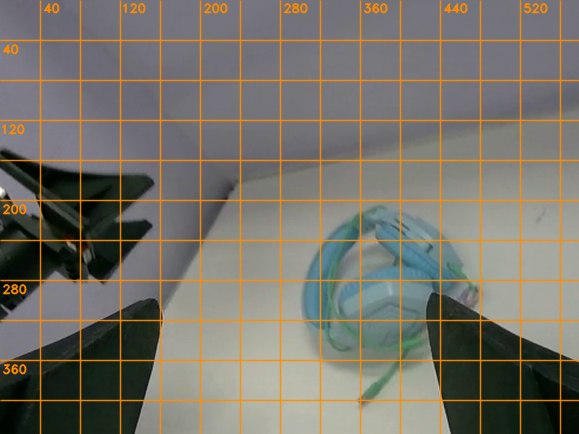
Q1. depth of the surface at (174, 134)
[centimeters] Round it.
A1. I'd say 104cm.

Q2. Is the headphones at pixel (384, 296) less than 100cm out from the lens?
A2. Yes.

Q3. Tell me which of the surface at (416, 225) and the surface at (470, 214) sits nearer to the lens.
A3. Looks like the surface at (416, 225).

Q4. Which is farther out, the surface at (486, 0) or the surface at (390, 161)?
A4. Probably the surface at (390, 161).

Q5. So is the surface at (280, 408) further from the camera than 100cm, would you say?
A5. No.

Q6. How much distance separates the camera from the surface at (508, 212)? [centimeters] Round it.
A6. About 57cm.

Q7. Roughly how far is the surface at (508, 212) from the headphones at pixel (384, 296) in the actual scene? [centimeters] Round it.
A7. It comes to 22cm.

